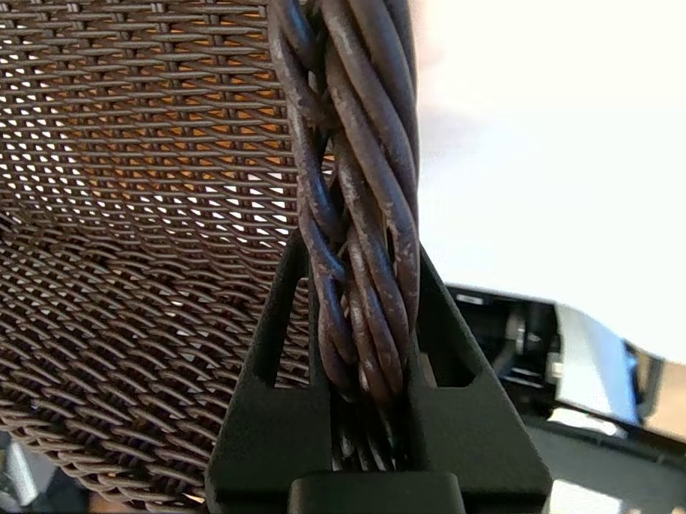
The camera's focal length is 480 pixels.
In camera coordinates, the surface at <681, 194> has a depth of 30.0 centimetres.
The surface at <672, 170> appears at a camera distance of 29.8 centimetres.
The estimated distance from the surface at <620, 66> to the surface at <672, 170> is 6.8 centimetres.
The straight-line distance between the surface at <645, 220> and the surface at <659, 176> is 2.8 centimetres.
